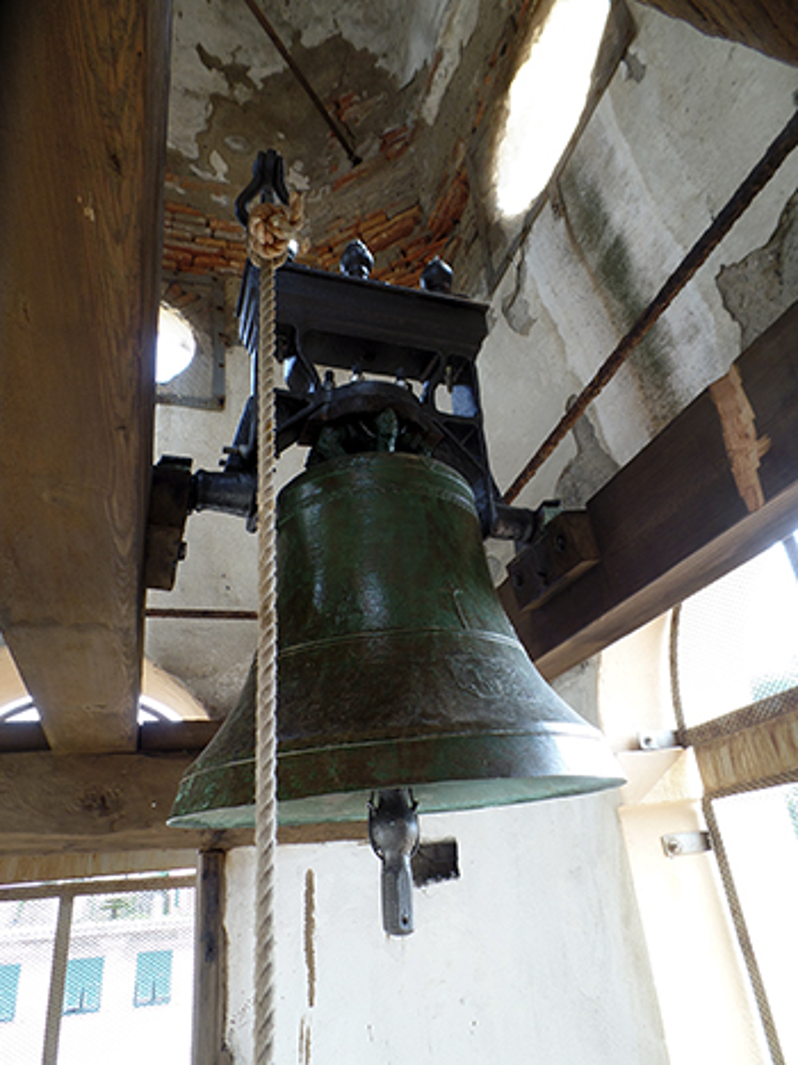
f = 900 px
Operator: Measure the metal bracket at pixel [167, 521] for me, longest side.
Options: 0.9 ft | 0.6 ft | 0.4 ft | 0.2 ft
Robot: 0.9 ft
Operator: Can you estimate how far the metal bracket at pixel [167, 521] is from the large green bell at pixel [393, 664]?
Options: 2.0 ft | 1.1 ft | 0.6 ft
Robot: 2.0 ft
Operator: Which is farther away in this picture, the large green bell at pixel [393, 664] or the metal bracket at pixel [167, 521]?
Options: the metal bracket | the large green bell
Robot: the metal bracket
